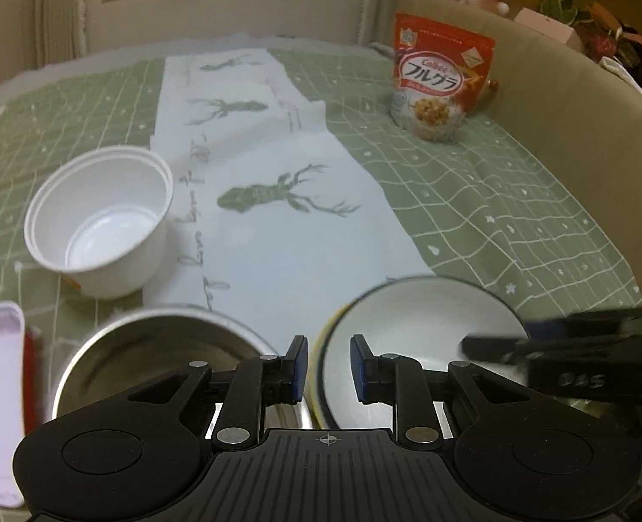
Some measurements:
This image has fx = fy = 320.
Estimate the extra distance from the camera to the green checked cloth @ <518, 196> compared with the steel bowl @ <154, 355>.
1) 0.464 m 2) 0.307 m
2)
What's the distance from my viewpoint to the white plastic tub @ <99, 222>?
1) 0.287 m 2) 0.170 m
1)
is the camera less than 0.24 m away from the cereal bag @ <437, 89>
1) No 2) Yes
1)
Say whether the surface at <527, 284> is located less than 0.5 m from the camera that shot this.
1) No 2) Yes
2)
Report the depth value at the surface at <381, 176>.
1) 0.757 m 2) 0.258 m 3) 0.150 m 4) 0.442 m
4)
